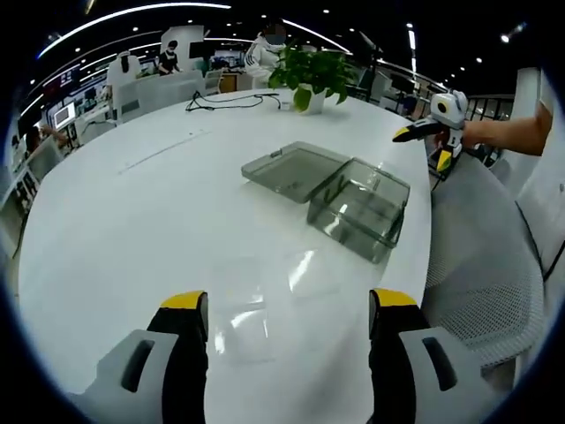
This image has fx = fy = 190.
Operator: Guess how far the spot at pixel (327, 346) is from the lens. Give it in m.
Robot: Its depth is about 0.134 meters.
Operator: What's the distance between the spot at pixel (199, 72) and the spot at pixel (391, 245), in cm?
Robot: Roughly 129.0 centimeters in a straight line.
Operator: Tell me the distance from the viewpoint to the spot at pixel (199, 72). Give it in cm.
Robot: The camera is 82.6 centimeters from the spot at pixel (199, 72).
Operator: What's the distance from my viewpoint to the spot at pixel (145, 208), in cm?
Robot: Estimated at 22.5 centimeters.
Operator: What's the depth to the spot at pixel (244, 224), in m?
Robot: Approximately 0.231 meters.
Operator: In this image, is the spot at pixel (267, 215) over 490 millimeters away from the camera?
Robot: Nope
